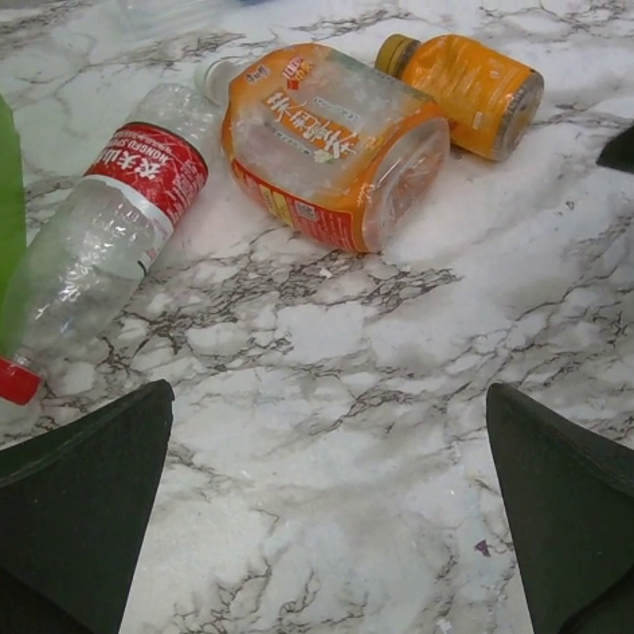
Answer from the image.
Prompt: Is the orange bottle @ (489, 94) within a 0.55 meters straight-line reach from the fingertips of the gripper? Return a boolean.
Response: true

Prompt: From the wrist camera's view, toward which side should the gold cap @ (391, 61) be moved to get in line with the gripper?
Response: left

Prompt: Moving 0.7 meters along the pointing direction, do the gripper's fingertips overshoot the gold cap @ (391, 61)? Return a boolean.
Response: true

